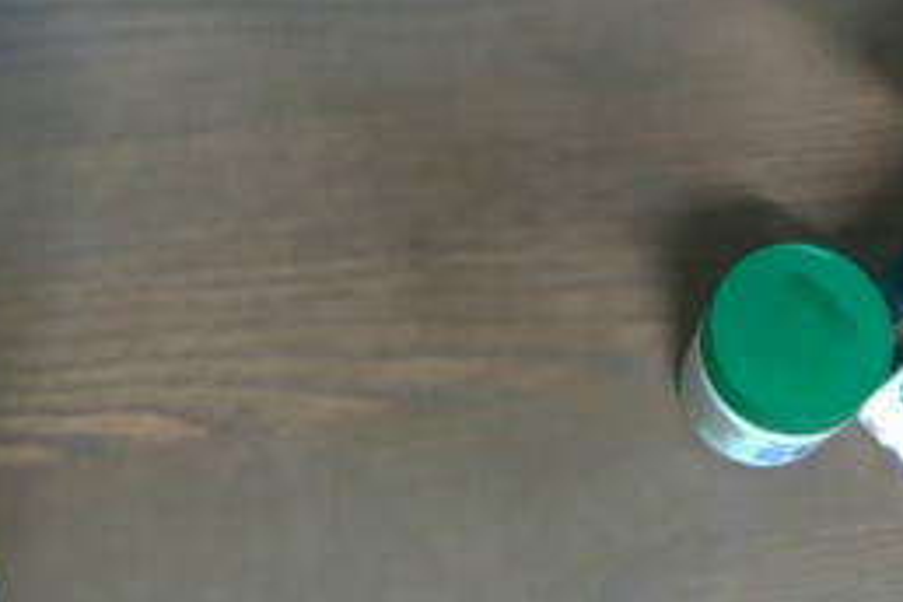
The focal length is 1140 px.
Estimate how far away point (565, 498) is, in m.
0.465
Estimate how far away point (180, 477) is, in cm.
46.8
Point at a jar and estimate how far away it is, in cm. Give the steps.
Location: (789, 358)
Edges: (719, 290), (850, 421)
Span in pixels = sqrt((850 - 719)^2 + (421 - 290)^2) = 185 px
True span ≈ 6.4 cm
Distance = focal length * true span / span in pixels = 1140 * 6.4 / 185 = 39.4 cm
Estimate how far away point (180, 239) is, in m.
0.511
